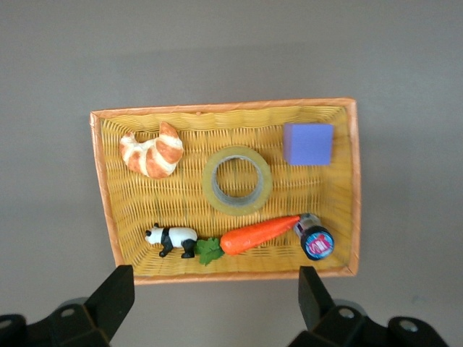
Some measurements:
A snug case is made for the tape at (x=230, y=205) and another for the basket at (x=137, y=202). Which case should the gripper reach for to store the basket at (x=137, y=202), the bigger box or the smaller box?
the bigger box
To make the centring error on the basket at (x=137, y=202) worse, should the camera be rotated left or right?
right
Which side edge of the image is the basket at (x=137, y=202) close to, left or right?
left
